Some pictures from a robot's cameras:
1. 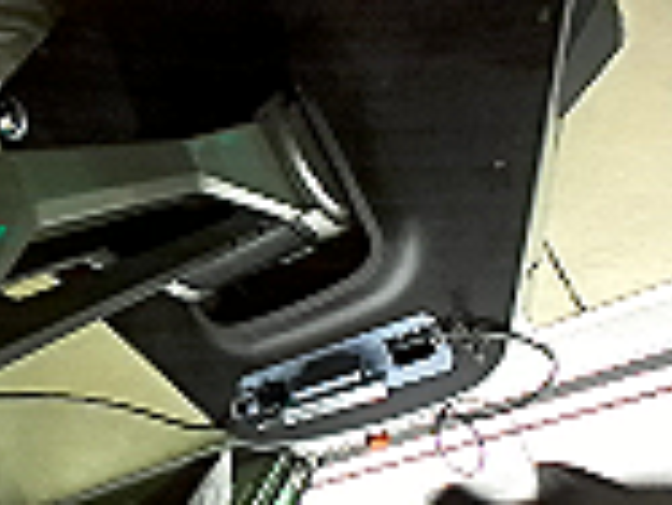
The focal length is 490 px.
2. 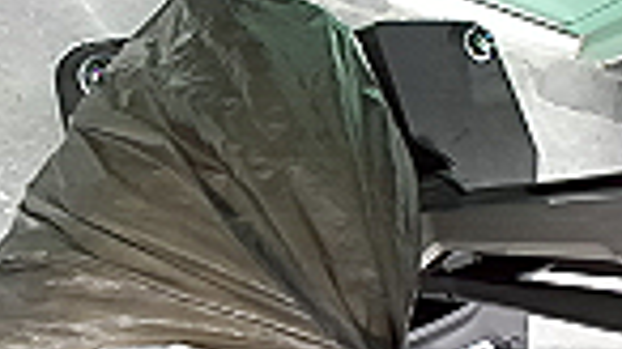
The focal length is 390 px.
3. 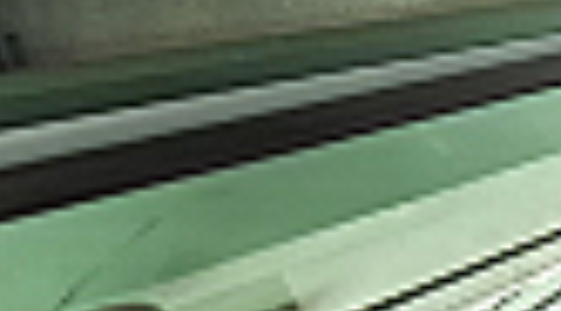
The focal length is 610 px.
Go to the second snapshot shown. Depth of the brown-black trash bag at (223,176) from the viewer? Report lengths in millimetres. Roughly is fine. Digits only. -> 159
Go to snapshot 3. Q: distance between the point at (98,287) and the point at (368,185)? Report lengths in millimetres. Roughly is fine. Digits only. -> 81
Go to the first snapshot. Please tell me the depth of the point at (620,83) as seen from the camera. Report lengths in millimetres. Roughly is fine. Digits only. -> 636
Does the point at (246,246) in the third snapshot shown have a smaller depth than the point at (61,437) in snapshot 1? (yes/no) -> Yes
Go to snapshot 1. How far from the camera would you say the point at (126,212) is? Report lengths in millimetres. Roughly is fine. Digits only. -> 253
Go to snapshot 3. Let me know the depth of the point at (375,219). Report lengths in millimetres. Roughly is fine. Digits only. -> 188
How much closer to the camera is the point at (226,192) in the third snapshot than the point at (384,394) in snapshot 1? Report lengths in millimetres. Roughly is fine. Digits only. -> 257
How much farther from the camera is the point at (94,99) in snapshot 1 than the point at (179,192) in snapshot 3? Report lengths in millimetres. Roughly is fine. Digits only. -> 390
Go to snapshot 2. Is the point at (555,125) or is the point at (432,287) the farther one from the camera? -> point at (555,125)
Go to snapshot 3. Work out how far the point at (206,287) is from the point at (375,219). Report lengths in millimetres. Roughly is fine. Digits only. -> 56
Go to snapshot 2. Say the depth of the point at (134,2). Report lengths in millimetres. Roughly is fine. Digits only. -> 721
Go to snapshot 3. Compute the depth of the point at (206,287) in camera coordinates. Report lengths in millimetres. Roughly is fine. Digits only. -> 193
